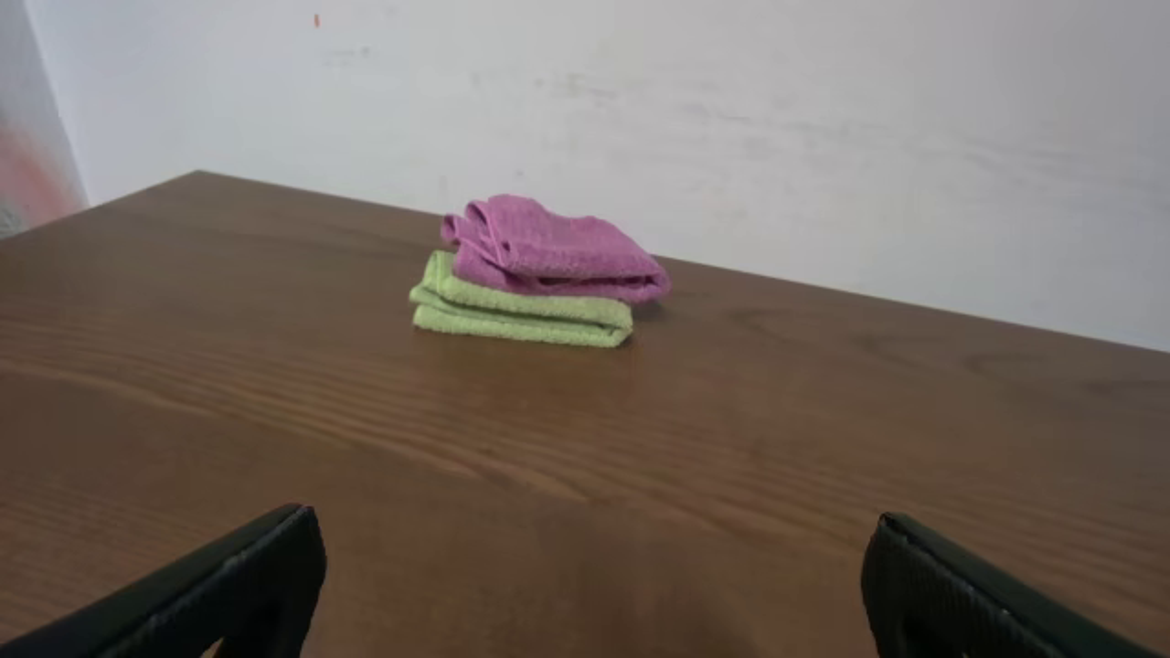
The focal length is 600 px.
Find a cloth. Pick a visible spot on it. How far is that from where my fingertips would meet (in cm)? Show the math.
Where the fingertips would meet: pixel (584, 540), depth ≈ 9.5 cm
Cloth: pixel (468, 309), depth ≈ 43.7 cm
Ahead = object depth - fingertip depth = 43.7 - 9.5 = 34.2 cm
Right of the fingertips ≈ -8.8 cm
Down from the fingertips ≈ -4.9 cm
Straight-line distance = sqrt(ahead^2 + right^2 + down^2) = sqrt(34.2^2 + (-8.8)^2 + (-4.9)^2) = 35.7 cm
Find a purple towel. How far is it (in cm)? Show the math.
Pixel: (534, 253)
Edges: (443, 238), (649, 255)
Apparent size = sqrt((649 - 443)^2 + (255 - 238)^2) = 207 px
Physical size ≈ 15.7 cm
Depth = focal length * physical size / apparent size = 600 * 15.7 / 207 = 45.5 cm
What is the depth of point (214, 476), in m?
0.30
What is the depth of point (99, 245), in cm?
49.3
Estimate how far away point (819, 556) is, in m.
0.31
